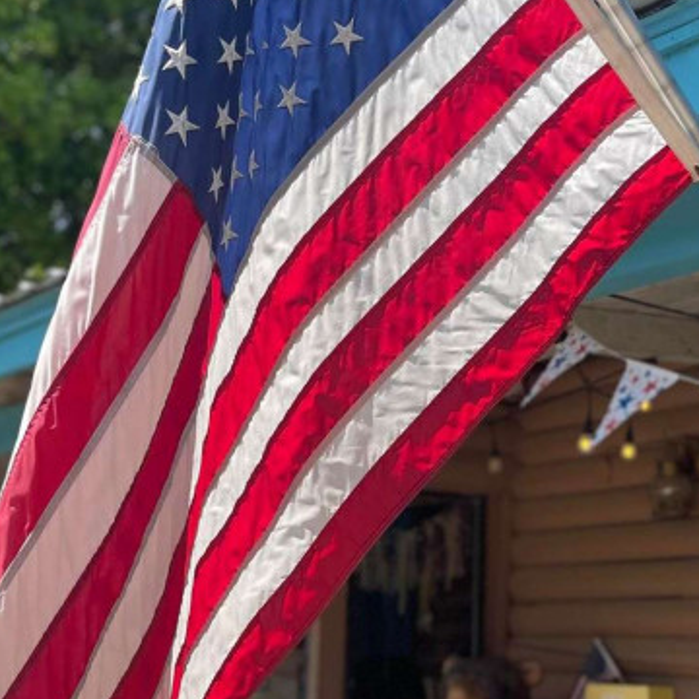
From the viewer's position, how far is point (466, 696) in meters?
5.34

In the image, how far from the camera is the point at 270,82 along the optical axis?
2.41 m

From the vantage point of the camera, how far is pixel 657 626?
538cm

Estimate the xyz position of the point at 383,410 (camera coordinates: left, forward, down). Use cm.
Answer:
(-5, 223, 9)

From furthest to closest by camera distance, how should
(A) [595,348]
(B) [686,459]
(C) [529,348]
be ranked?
(B) [686,459]
(A) [595,348]
(C) [529,348]

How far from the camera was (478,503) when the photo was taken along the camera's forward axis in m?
6.32

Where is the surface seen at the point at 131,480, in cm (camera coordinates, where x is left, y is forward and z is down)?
(33, 228, 20)

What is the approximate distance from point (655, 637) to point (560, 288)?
138 inches

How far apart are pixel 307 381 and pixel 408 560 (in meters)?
4.13

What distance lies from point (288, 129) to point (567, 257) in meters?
0.50

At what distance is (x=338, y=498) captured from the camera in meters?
2.21

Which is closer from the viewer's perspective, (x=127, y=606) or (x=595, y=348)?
(x=127, y=606)

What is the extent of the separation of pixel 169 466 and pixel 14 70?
50.2ft

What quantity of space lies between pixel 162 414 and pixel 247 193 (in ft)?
1.24

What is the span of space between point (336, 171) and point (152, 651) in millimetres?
793

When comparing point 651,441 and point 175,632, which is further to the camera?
point 651,441

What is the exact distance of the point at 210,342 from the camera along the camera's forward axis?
2.38 metres

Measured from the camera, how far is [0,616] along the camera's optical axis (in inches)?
88.4

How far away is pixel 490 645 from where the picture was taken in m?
6.22

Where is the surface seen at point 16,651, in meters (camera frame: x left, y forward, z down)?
(0.50, 2.24, 0.45)

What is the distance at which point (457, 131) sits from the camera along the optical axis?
2294mm

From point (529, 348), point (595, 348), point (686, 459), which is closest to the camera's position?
point (529, 348)
